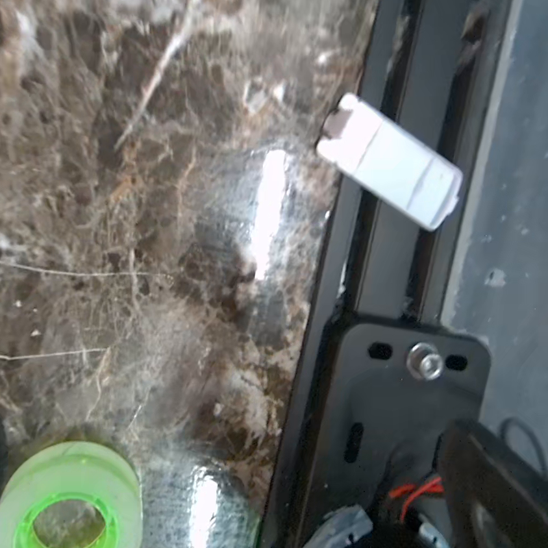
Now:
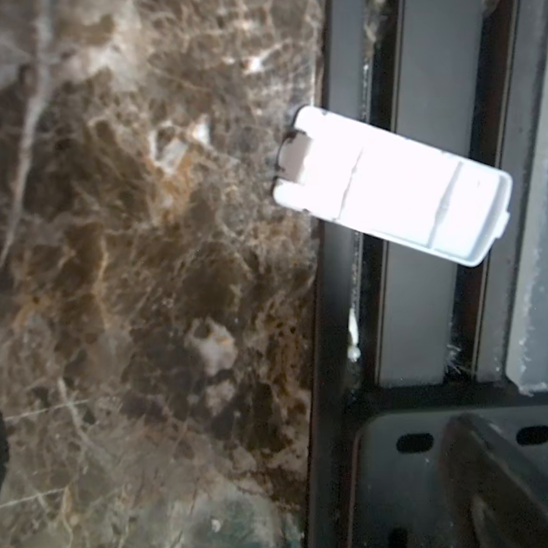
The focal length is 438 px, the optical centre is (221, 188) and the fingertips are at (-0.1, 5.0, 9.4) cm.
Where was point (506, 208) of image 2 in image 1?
[456, 194]
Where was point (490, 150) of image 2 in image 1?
[449, 157]
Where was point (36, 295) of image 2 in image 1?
[135, 177]
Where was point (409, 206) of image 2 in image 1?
[398, 177]
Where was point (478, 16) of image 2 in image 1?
[452, 74]
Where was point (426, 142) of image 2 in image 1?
[416, 137]
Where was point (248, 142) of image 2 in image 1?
[307, 107]
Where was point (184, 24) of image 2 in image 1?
[285, 19]
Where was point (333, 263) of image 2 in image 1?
[343, 209]
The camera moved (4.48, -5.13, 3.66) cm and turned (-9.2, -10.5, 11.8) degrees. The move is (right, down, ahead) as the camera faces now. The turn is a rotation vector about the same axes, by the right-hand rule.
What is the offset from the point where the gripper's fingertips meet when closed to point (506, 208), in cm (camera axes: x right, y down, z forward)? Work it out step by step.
In image 1: (456, 194)
Lens distortion: small
With the camera's turn undone = (456, 194) rotated by (9.2, 10.5, -11.8) degrees = (566, 55)
Parallax in y = 55 - 208 = -153 px
Pixels from centre = 55 - 188 = -133 px
Depth = (focal length * move down - pixels from centre * move ahead) / parallax = (438 * (-5.13) - (-133) * 3.66) / (-153) = (-2246.94 - (-486.78)) / (-153) = -1760.16 / (-153) = 11.5 cm
Right of the camera = (x - centre x) * depth / focal length = (506 - 221) * 11.5 / 438 = 7.5 cm
Down from the camera = (y - centre y) * depth / focal length = (208 - 188) * 11.5 / 438 = 0.5 cm
From the fingertips = (right, down, depth) - fingertips = (7.5, 0.5, 11.5) - (-0.1, 5.0, 9.4) = (7.6, -4.5, 2.1) cm
Is that point where the fingertips would close? no
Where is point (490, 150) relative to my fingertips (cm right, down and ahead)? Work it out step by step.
In image 1: (449, 157)
Lens distortion: small
With the camera's turn undone = (449, 157) rotated by (9.2, 10.5, -11.8) degrees = (552, 13)
Parallax in y = 13 - 150 = -137 px
Pixels from centre = 13 - 188 = -175 px
Depth = (focal length * move down - pixels from centre * move ahead) / parallax = (438 * (-5.13) - (-175) * 3.66) / (-137) = (-2246.94 - (-640.5)) / (-137) = -1606.44 / (-137) = 11.7 cm
Right of the camera = (x - centre x) * depth / focal length = (490 - 221) * 11.7 / 438 = 7.2 cm
Down from the camera = (y - centre y) * depth / focal length = (150 - 188) * 11.7 / 438 = -1.0 cm
From the fingertips = (right, down, depth) - fingertips = (7.2, -1.0, 11.7) - (-0.1, 5.0, 9.4) = (7.3, -6.0, 2.3) cm
Is that point where the fingertips would close? no
